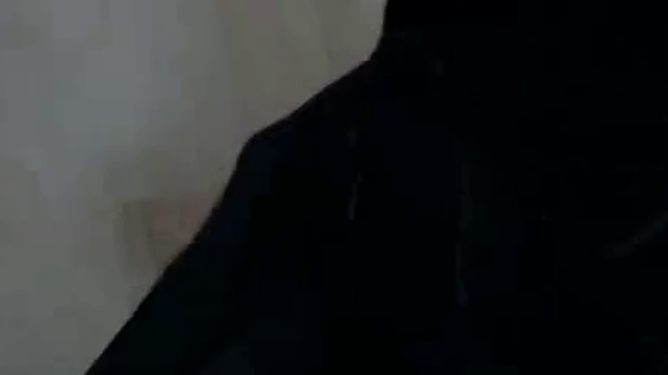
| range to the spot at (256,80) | 19.9 centimetres |
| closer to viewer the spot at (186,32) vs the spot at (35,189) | the spot at (35,189) |
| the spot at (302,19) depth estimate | 22.0 centimetres |
